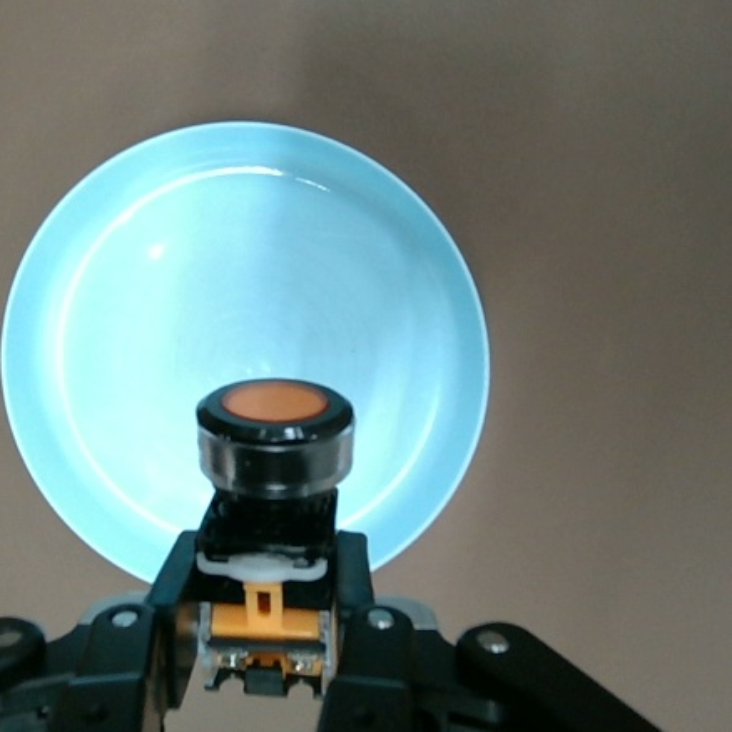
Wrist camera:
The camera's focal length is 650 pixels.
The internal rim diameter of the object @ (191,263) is 17.4 cm.
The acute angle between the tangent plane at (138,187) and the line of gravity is 59°.
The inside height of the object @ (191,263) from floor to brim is 1.4 cm.
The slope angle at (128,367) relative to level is 1°.
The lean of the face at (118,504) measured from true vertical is 68°.
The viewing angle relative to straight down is 11°.
